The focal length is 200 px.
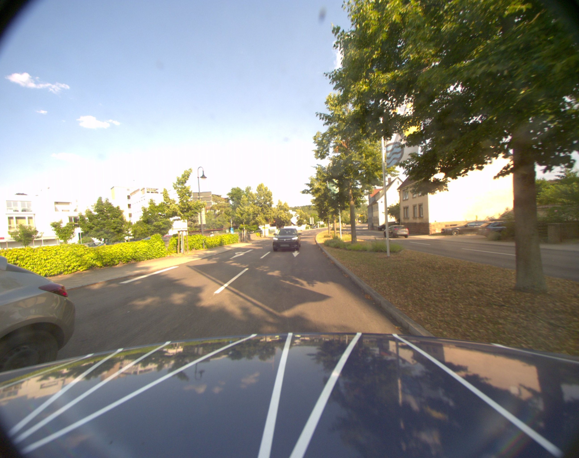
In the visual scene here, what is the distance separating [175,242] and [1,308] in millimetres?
13161

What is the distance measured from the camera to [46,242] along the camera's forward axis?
45738 millimetres

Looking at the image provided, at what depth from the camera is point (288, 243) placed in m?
13.4

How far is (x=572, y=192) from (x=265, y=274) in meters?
21.4

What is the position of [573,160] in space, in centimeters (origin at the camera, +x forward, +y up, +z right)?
(238, 83, 331)

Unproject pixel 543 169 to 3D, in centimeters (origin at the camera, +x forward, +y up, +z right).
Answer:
(277, 84, 344)

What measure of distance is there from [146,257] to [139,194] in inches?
3070

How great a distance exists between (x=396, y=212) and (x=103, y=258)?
40901mm

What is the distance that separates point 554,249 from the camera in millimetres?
11095

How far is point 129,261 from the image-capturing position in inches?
395

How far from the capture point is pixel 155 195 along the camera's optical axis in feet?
230

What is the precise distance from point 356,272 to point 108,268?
1059 centimetres

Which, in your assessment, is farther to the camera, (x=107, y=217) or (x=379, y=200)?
(x=379, y=200)

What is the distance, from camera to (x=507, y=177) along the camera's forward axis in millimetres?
3156

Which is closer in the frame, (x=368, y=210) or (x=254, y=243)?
(x=254, y=243)

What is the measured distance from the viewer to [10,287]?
6.90 feet

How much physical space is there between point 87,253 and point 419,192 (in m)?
12.6

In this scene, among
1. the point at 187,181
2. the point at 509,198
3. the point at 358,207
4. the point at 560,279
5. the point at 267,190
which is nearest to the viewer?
the point at 560,279

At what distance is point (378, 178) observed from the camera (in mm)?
11990

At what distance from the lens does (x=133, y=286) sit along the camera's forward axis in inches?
260

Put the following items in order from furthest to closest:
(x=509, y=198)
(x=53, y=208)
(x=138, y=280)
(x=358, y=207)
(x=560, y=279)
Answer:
(x=53, y=208), (x=509, y=198), (x=358, y=207), (x=138, y=280), (x=560, y=279)

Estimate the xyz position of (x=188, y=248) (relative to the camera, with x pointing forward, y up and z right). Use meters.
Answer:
(14.70, -1.25, -7.40)

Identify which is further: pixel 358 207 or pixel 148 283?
pixel 358 207
